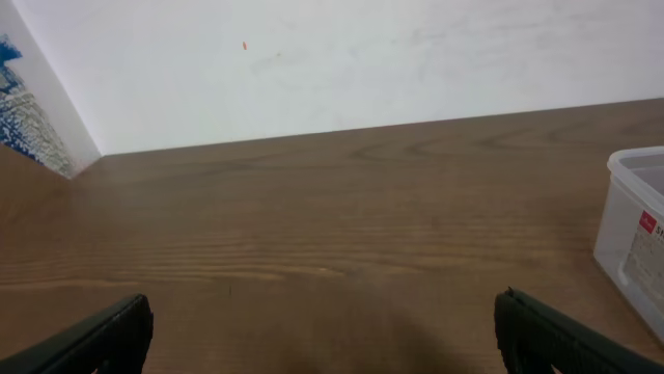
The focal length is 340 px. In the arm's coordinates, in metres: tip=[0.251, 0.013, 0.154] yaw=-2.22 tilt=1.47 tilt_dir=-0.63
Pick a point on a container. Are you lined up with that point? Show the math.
Container: pixel (634, 224)
Spot straight below the gripper: below the image
Offset right in the image ≈ 0.202 m
Offset up in the image ≈ 0.124 m
Image right, in the arm's axes = (cos(yaw), sin(yaw)) = (cos(-2.22), sin(-2.22)) = (-0.605, -0.797)
Image up, in the arm's axes = (-sin(yaw), cos(yaw)) = (0.797, -0.605)
Move = offset right · image right + offset up · image up = 0.202 · (-0.605, -0.797) + 0.124 · (0.797, -0.605) = (-0.023, -0.236) m
Goal = tip + move = (0.251, 0.013) + (-0.023, -0.236) = (0.228, -0.223) m
Distance to move = √((-0.023)² + (-0.236)²) = 0.237 m
Lined up (within 0.02 m)? 0.237 ≥ 0.02, so no
